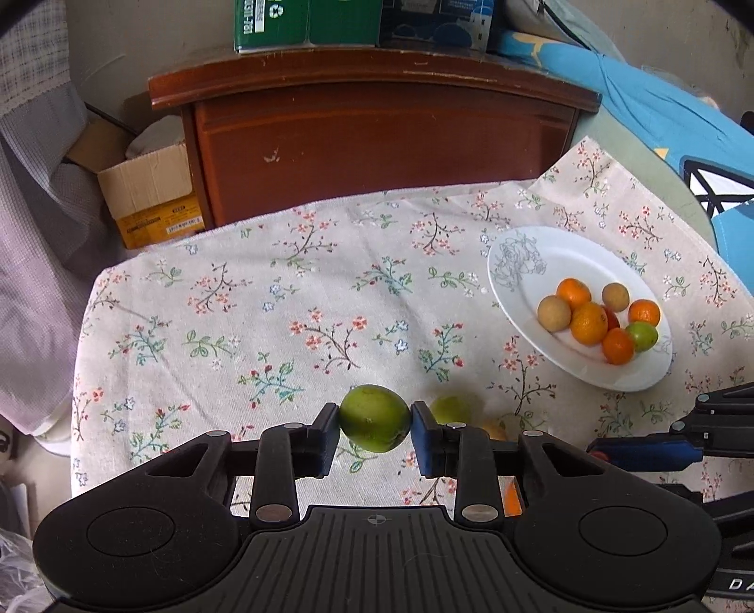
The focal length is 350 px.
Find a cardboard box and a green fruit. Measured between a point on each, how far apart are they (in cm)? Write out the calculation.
Cardboard box: at (151, 198), depth ≈ 35.7 cm
Green fruit: at (372, 410), depth ≈ 13.8 cm
Offset across the image ≈ 34.5 cm
Depth offset = 35.7 - 13.8 = 21.9 cm
Straight-line distance = √(offset across the image² + depth offset²) = √(34.5² + 21.9²) = 40.9 cm
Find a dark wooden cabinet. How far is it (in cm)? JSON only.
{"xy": [377, 137], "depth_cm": 30.3}
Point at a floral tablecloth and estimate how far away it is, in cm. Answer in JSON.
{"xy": [283, 330], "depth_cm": 24.9}
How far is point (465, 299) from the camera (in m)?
0.284
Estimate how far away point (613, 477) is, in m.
0.063
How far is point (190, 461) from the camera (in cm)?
8.1
